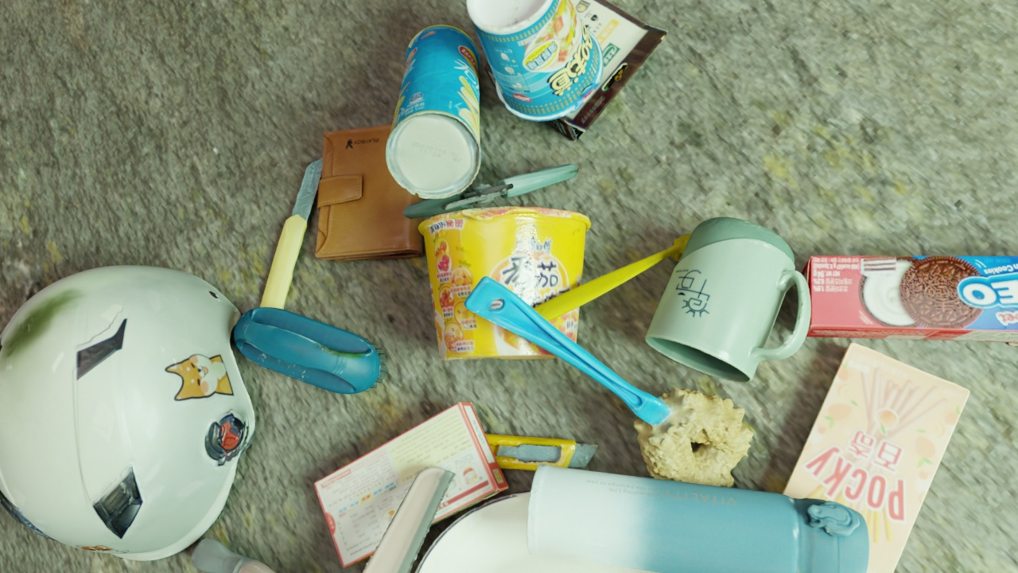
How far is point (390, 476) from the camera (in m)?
0.591
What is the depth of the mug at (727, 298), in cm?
54.5
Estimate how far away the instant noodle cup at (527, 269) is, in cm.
58.3
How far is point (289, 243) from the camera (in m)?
0.696
